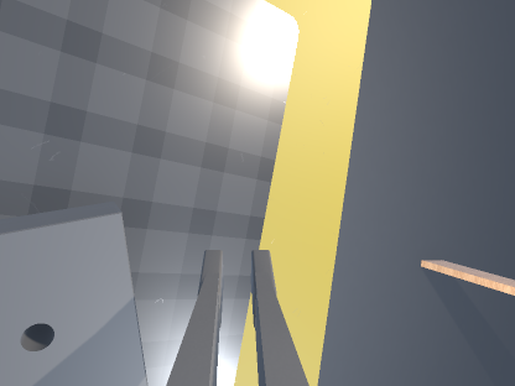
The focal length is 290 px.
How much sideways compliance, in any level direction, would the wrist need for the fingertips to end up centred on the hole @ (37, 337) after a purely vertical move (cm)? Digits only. 8
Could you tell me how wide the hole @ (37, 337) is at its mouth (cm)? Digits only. 1
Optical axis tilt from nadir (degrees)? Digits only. 32
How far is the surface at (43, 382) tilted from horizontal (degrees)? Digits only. 0
